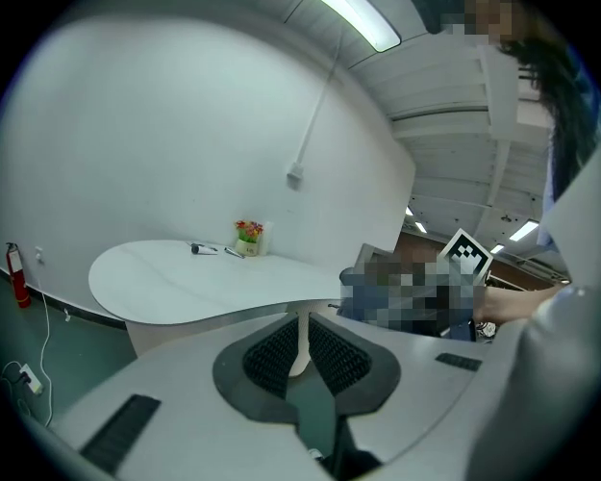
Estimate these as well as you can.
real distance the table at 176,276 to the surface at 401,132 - 2.26 metres
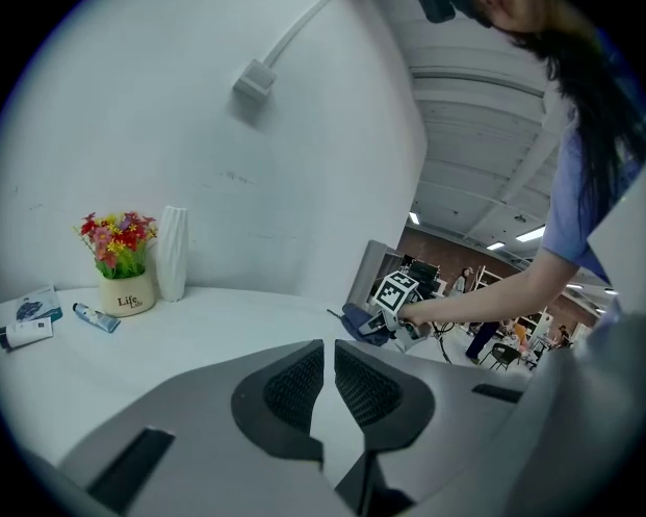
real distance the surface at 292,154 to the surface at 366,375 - 0.58 metres
